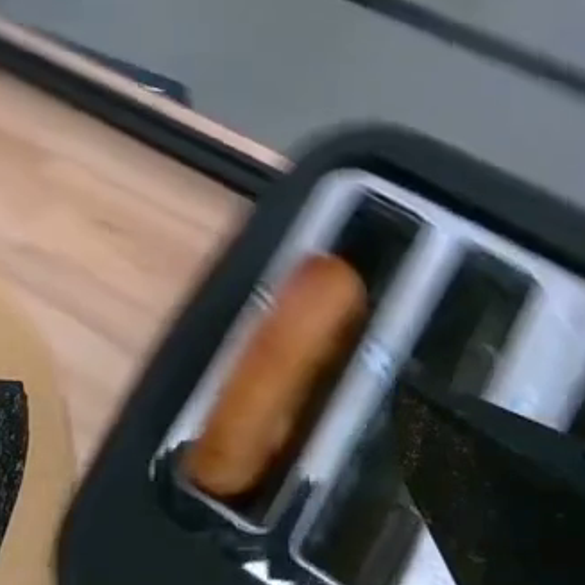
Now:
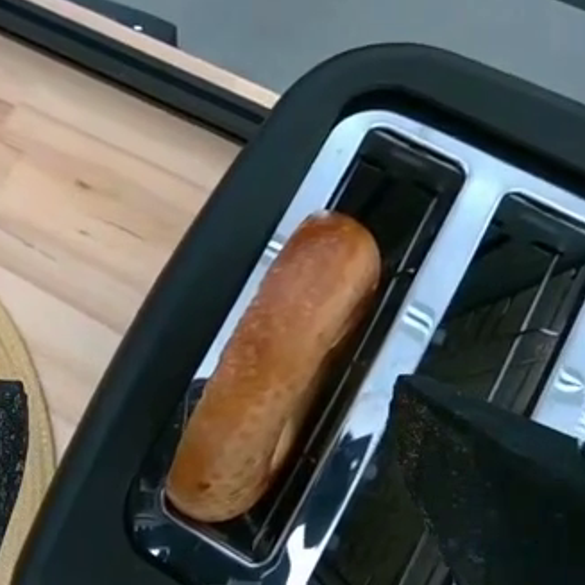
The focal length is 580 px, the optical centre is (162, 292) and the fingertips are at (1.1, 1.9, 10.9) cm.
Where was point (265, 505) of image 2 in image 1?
[266, 486]
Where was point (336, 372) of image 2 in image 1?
[326, 384]
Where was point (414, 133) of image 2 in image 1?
[388, 192]
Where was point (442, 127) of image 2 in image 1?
[411, 188]
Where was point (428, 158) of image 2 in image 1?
[399, 212]
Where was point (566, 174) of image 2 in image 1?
[507, 229]
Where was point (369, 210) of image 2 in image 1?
[352, 251]
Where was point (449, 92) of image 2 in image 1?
[419, 162]
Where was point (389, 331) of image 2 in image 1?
[371, 352]
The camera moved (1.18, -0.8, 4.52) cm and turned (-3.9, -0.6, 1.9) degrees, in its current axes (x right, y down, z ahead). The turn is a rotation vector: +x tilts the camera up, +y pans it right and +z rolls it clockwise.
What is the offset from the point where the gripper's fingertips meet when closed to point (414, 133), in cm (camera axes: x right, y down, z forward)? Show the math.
Match in image 1: (388, 192)
Lens distortion: small
Corrected for the turn = (388, 192) rotated by (3.9, 0.6, -1.9) degrees = (394, 143)
Disparity in x = 394 - 414 = -20 px
Pixels from centre = 394 - 162 = 232 px
Depth = (focal length · move right - pixels from centre · move ahead) / disparity = (580 · 1.18 - 232 · 4.52) / (-20) = (684.4 - 1048.64) / (-20) = -364.24 / (-20) = 18.2 cm
Right of the camera = (x - centre x) · depth / focal length = (414 - 162) · 18.2 / 580 = 7.9 cm
Down from the camera = (y - centre y) · depth / focal length = (133 - 292) · 18.2 / 580 = -5.0 cm
From the fingertips = (right, down, depth) - fingertips = (7.9, -5.0, 18.2) - (1.1, 1.9, 10.9) = (6.8, -6.9, 7.3) cm
Between the fingers? no
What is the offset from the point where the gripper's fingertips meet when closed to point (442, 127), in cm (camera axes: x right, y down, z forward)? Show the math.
Match in image 1: (411, 188)
Lens distortion: small, but the parallax is too slight for a reliable depth
Estimated depth ≈ 18.1 cm
Right of the camera = (x - centre x) · depth / focal length = (442 - 162) · 18.1 / 580 = 8.7 cm
Down from the camera = (y - centre y) · depth / focal length = (127 - 292) · 18.1 / 580 = -5.1 cm
From the fingertips = (right, down, depth) - fingertips = (8.7, -5.1, 18.1) - (1.1, 1.9, 10.9) = (7.6, -7.0, 7.2) cm
Between the fingers? no
